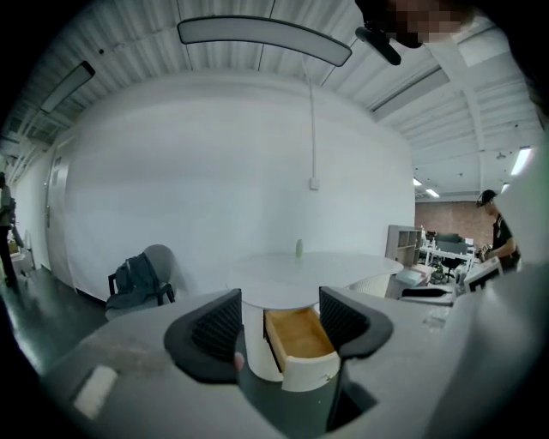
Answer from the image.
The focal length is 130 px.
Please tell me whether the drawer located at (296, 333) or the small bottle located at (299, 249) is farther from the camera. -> The small bottle is the farther one.
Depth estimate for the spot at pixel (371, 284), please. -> It's 28 inches away.
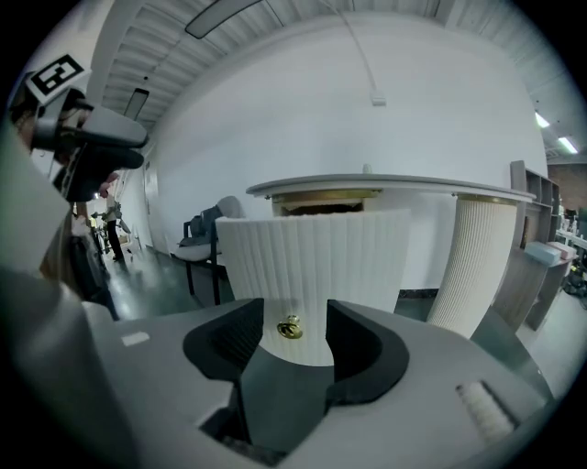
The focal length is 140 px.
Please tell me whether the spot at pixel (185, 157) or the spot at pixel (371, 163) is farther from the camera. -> The spot at pixel (185, 157) is the farther one.
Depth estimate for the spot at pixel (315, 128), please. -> It's 29 inches away.
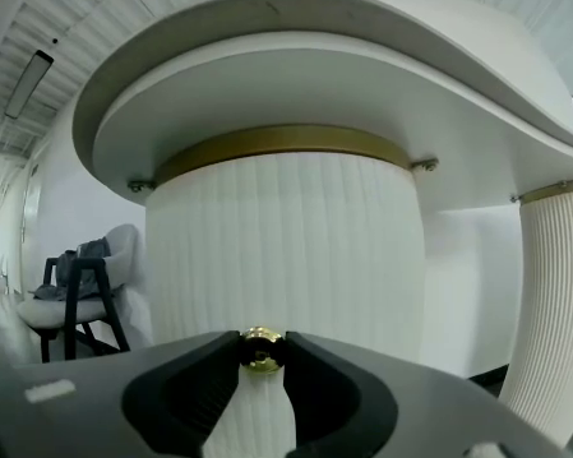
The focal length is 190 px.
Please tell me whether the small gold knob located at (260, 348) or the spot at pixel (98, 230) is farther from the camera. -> The spot at pixel (98, 230) is the farther one.
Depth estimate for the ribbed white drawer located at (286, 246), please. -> It's 4 inches away.
